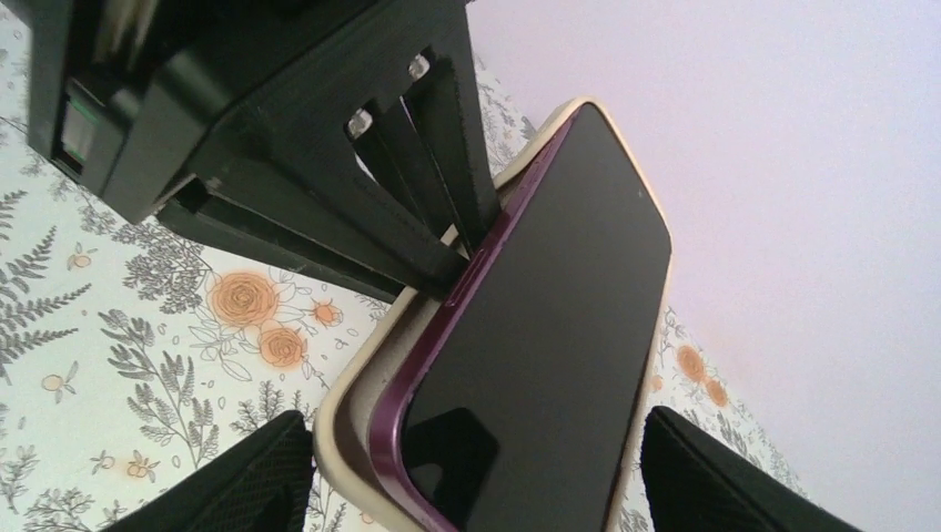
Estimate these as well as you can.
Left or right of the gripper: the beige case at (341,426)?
left
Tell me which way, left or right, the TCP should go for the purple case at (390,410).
left
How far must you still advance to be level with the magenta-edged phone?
0.006 metres
